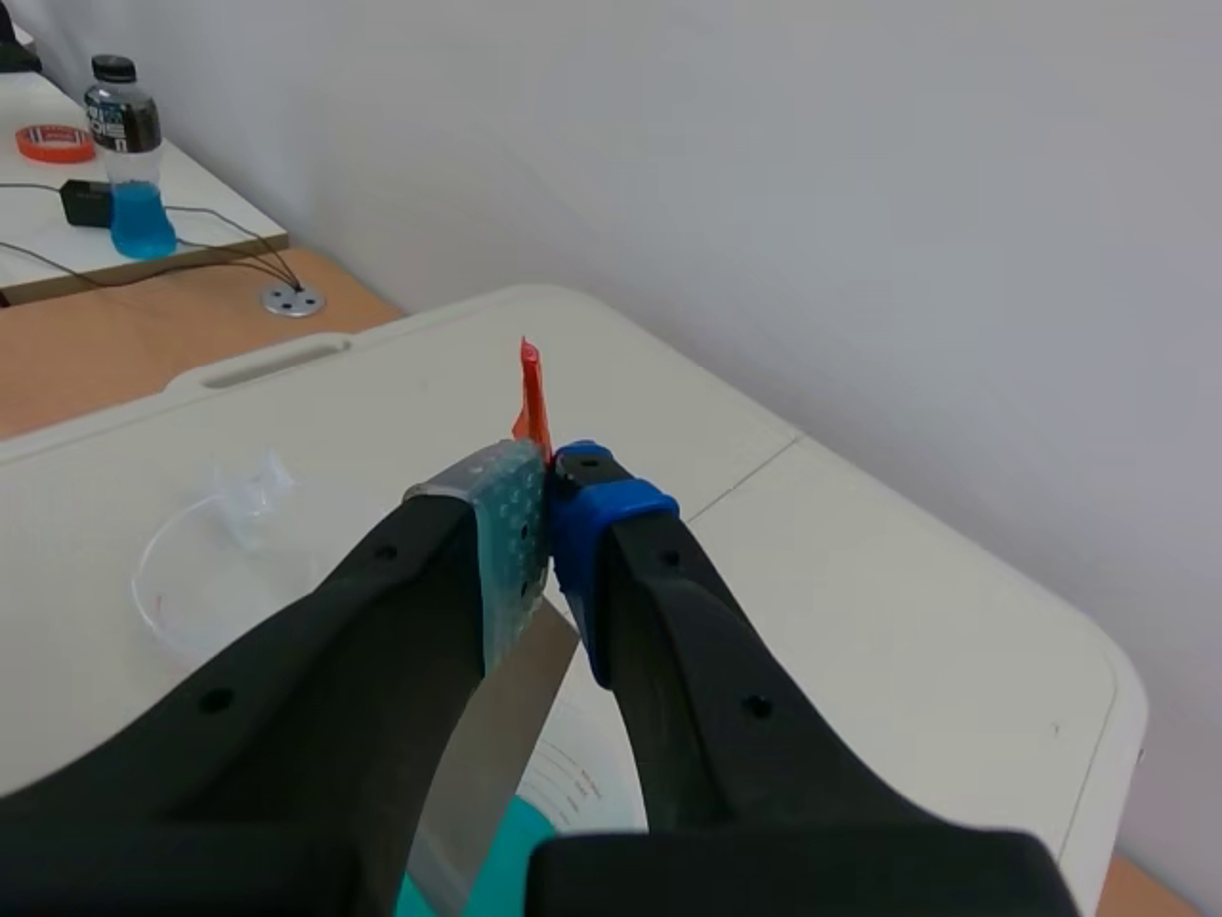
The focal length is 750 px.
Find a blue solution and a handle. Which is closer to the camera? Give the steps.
Blue solution: pixel (142, 234), depth ≈ 90.1 cm
Handle: pixel (226, 373), depth ≈ 49.1 cm
Compare the depths: 49.1 < 90.1
Answer: handle
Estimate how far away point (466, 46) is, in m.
0.724
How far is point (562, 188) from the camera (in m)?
0.722
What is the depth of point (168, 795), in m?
0.054
